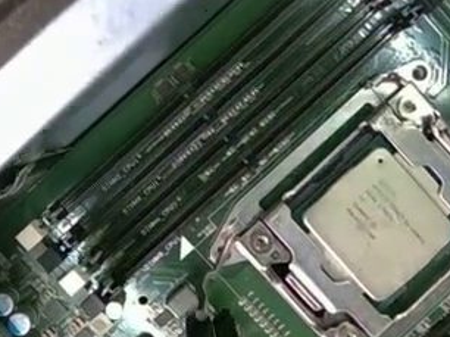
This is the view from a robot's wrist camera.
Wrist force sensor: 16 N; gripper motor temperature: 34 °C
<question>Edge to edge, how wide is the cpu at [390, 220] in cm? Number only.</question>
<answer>4.3</answer>
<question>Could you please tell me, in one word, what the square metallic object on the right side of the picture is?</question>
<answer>Processor</answer>
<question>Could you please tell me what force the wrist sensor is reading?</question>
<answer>The wrist force sensor is reading 16 N.</answer>
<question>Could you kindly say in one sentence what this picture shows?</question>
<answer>It shows a close-up of a green computer motherboard with a processor in its socket and a row of dark memory slots.</answer>
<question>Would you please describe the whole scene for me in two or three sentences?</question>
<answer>The photo shows a close-up of a green circuit board seen at an angle. A square, silver-coloured processor sits in a metal-framed socket on the right, and several long, dark memory slots run diagonally beside it. A bright, pale surface crosses the upper left corner, and small electronic components are clustered at the lower left.</answer>
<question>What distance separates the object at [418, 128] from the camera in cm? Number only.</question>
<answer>20.0</answer>
